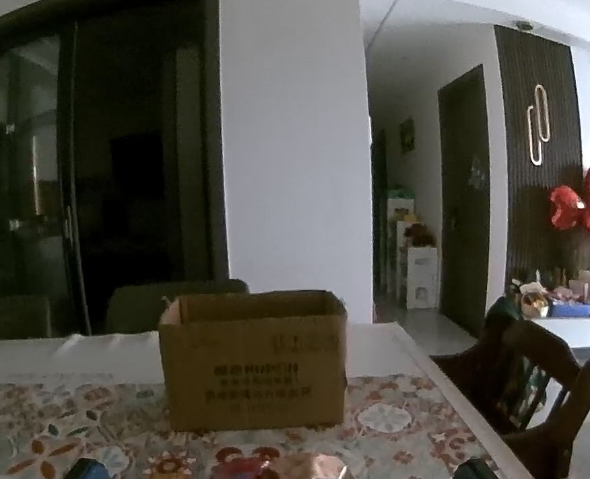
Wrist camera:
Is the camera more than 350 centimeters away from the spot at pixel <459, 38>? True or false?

False

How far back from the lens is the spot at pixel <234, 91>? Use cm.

About 162 centimeters

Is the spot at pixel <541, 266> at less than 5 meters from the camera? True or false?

True

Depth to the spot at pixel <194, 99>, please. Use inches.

About 70 inches

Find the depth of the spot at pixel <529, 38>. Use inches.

About 93 inches

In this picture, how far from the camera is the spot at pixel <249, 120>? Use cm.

About 163 centimeters

